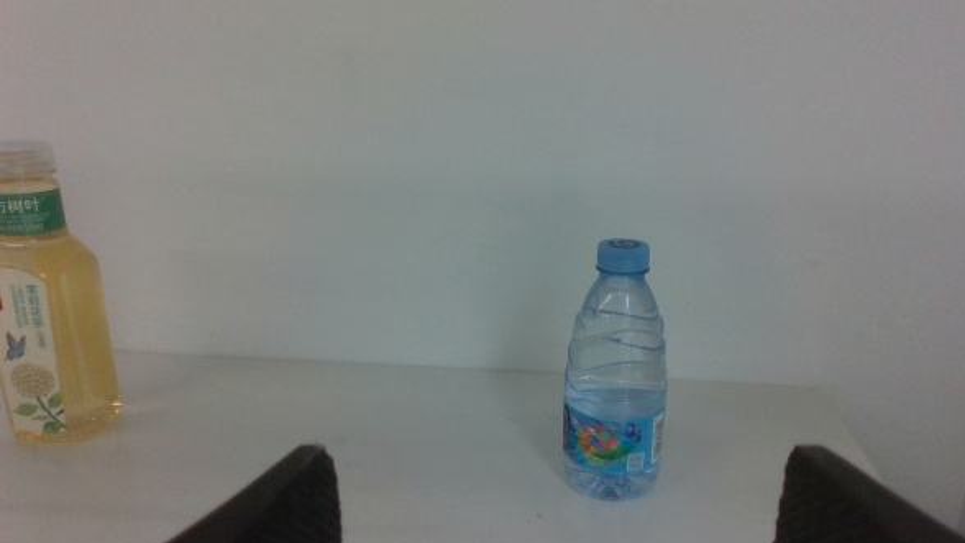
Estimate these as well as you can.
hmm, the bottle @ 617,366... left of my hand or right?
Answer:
Right.
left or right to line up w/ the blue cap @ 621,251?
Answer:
Right.
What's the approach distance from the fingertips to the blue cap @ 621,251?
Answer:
320 mm.
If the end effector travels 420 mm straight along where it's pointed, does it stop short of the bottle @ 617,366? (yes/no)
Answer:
No.
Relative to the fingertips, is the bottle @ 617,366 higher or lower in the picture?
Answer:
Higher.
